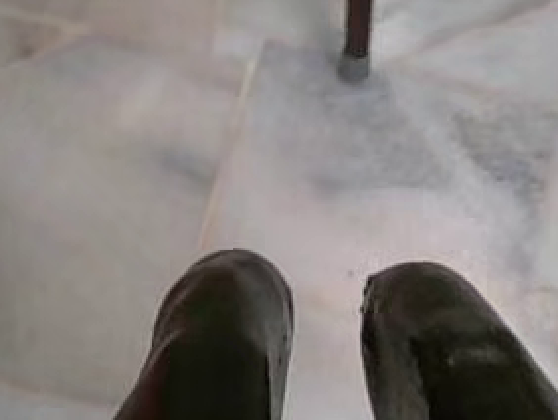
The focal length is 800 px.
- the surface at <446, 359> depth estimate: 70 mm
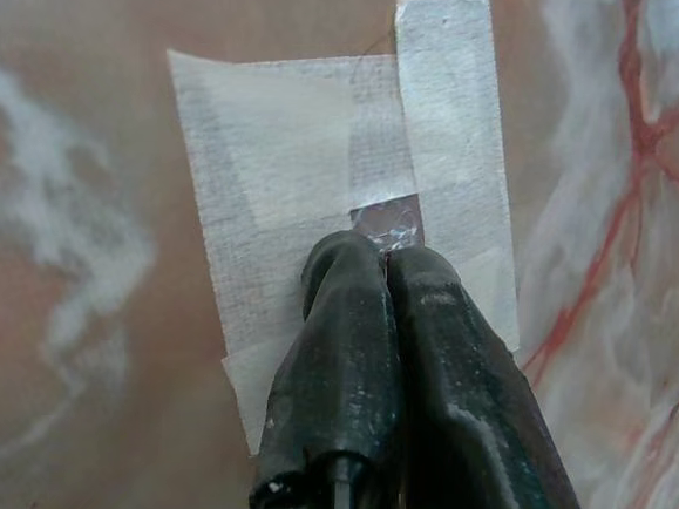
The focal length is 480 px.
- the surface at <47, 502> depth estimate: 85 mm
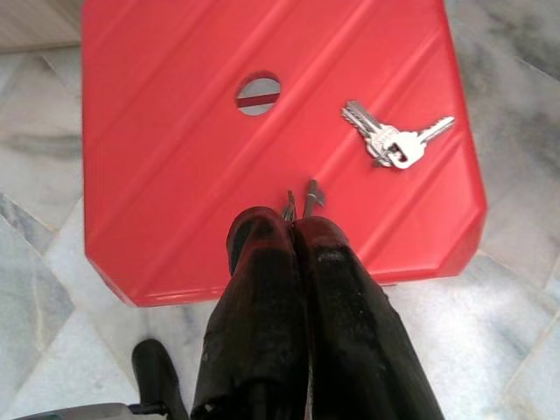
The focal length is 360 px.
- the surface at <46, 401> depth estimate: 669 mm
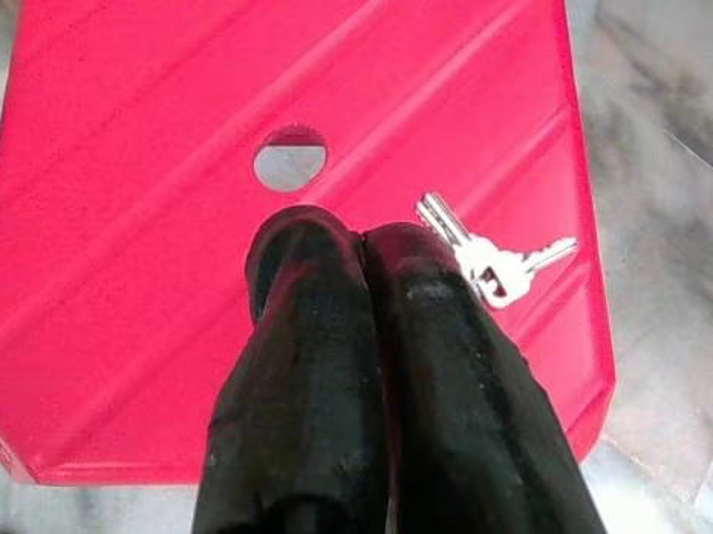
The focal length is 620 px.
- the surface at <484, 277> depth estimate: 243 mm
